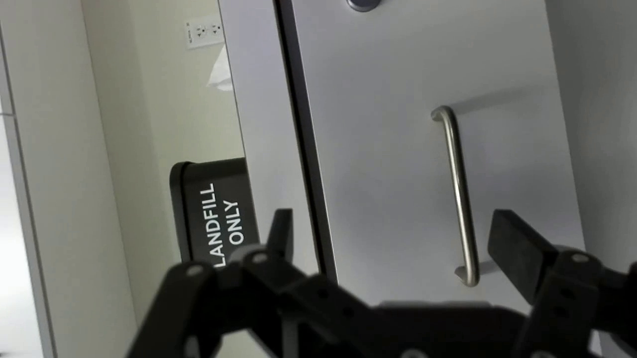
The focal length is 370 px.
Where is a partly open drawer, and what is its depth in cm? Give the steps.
Pixel: (398, 164)
Edges: (320, 169), (565, 129)
Size in the image = sqrt((565 - 320)^2 + (169 - 129)^2) = 248 px
Real size: about 15.9 cm
Distance from the camera = focal length * real size / size in the image = 370 * 15.9 / 248 = 23.7 cm
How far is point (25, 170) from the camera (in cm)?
59.7
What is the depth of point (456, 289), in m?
0.242
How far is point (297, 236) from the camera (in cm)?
25.7
